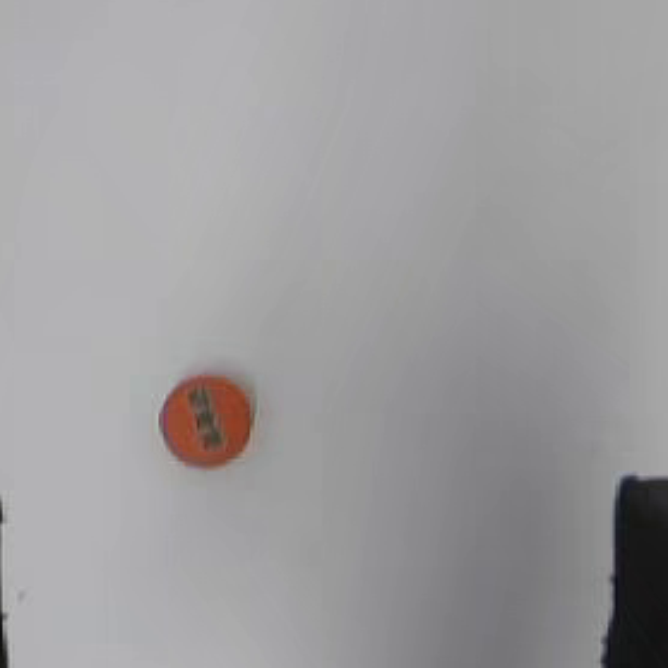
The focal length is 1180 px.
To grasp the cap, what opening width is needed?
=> ~30 mm
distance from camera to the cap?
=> ~374 mm
